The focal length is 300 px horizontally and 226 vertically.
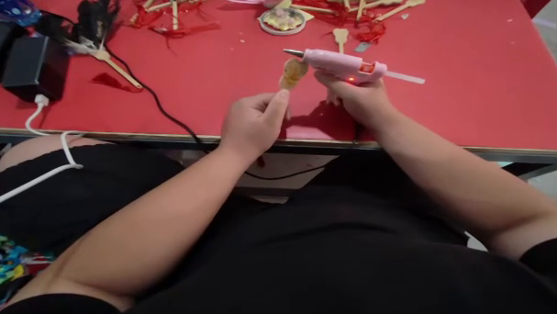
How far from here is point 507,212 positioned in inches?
12.85

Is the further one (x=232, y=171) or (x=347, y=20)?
(x=347, y=20)

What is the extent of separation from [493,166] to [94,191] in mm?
485

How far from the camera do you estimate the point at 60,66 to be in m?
0.500

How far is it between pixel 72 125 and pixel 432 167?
20.53 inches

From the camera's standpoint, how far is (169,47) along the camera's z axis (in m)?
0.538

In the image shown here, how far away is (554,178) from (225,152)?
1.497m

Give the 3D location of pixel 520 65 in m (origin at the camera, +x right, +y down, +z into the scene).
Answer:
(0.439, -0.221, 0.512)

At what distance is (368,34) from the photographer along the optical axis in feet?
1.795

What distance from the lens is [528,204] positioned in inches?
12.66

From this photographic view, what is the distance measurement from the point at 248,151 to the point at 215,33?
0.358 metres

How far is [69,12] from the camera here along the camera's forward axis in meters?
0.580

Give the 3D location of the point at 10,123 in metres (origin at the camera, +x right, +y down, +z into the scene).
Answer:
(-0.412, -0.071, 0.484)

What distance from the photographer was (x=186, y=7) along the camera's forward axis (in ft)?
1.931

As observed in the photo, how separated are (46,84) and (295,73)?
38.9 cm

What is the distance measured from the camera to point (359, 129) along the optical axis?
44.0 cm

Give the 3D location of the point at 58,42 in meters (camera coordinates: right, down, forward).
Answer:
(-0.380, -0.264, 0.532)

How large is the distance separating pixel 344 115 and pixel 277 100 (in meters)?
0.139

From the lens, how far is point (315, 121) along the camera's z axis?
0.450 metres
